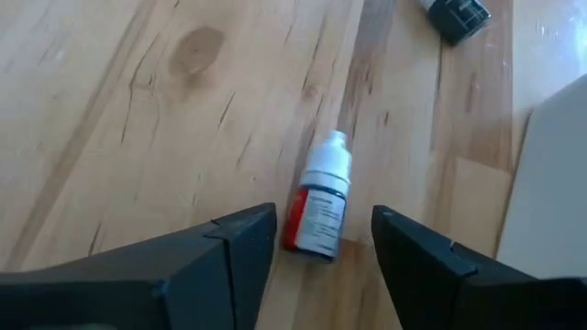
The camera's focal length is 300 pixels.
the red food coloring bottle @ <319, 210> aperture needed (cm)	1.6
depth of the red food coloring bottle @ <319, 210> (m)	0.096
